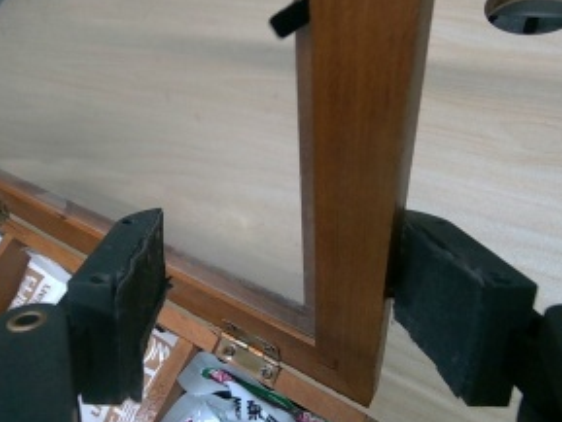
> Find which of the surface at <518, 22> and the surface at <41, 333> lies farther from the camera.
The surface at <518, 22>
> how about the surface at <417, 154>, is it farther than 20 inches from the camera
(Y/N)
N
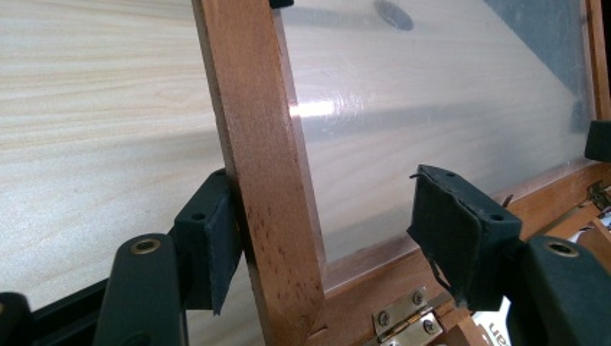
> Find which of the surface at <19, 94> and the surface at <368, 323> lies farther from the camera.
The surface at <19, 94>
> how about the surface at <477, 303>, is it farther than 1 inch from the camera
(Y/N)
Y
